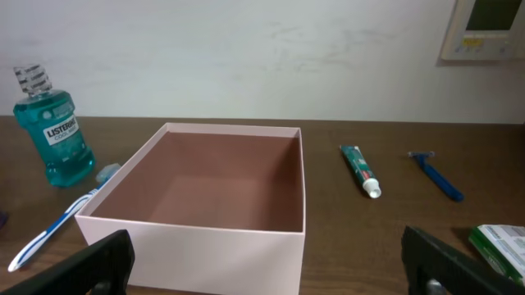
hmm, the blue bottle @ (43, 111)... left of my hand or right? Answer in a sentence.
Measured against the claw, the blue bottle @ (43, 111) lies left.

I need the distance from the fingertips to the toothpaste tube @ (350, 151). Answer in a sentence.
The toothpaste tube @ (350, 151) lies roughly 40.7 cm from the fingertips.

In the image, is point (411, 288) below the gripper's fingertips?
Yes.

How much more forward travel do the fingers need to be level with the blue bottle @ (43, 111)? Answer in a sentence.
Depth-wise, along the approach, the blue bottle @ (43, 111) lies in front of the fingers by 27.1 cm.

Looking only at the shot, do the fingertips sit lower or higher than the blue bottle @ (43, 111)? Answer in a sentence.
In the shot, the fingertips appear lower than the blue bottle @ (43, 111).

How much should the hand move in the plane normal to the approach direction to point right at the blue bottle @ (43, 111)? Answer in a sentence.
Aligning the claw with the blue bottle @ (43, 111) in the end effector's frame takes 29.7 cm left and 3.3 cm down.

